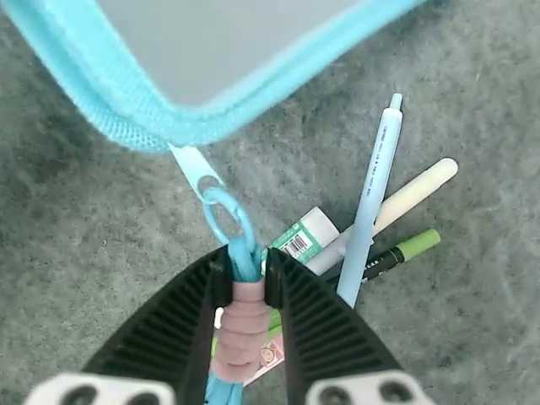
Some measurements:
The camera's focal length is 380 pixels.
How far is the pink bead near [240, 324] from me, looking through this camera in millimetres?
131 millimeters
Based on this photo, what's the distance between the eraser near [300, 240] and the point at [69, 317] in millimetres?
133 millimeters
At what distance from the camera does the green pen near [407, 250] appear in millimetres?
216 millimeters
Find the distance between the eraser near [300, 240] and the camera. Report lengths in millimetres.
208 millimeters
